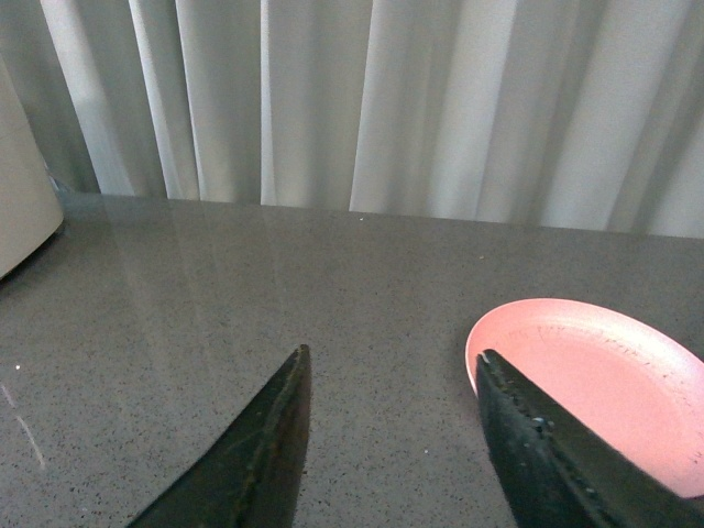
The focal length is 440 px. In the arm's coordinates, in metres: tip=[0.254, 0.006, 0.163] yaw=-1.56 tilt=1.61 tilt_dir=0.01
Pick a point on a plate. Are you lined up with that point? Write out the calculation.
Plate: pixel (631, 384)
Spot straight below the gripper: below the picture
Error right in the picture ≈ 0.268 m
Error up in the picture ≈ 0.236 m
Picture right, in the arm's axes = (cos(yaw), sin(yaw)) = (cos(-1.56), sin(-1.56)) = (0.011, -1.000)
Picture up, in the arm's axes = (-sin(yaw), cos(yaw)) = (1.000, 0.011)
Move = error right × picture right + error up × picture up = 0.268 × (0.011, -1.000) + 0.236 × (1.000, 0.011) = (0.239, -0.265) m
Goal = tip + move = (0.254, 0.006) + (0.239, -0.265) = (0.493, -0.259) m
Distance to move = √(0.239² + (-0.265)²) = 0.357 m
Lined up (within 0.02 m)? 0.357 ≥ 0.02, so no
